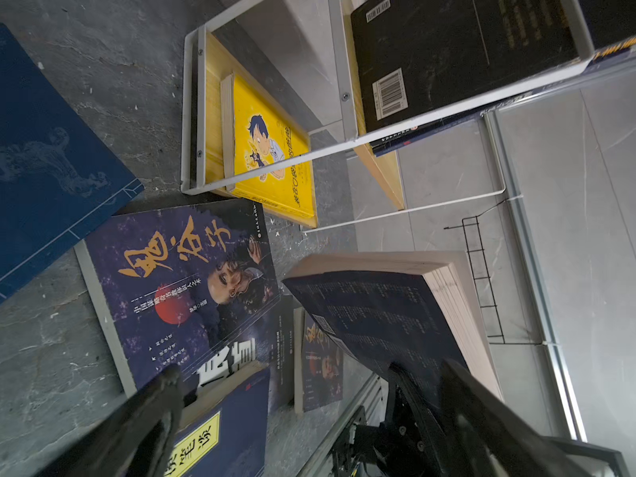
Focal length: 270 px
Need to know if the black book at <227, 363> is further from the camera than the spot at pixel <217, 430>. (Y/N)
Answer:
Y
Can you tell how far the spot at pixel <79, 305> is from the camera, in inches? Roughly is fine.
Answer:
roughly 8 inches
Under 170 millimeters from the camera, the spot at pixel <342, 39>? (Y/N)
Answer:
N
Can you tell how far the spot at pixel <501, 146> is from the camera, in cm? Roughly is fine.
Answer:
roughly 79 centimeters
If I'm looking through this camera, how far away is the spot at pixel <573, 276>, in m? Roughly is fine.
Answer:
roughly 0.72 meters
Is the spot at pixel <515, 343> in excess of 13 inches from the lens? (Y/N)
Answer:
Y
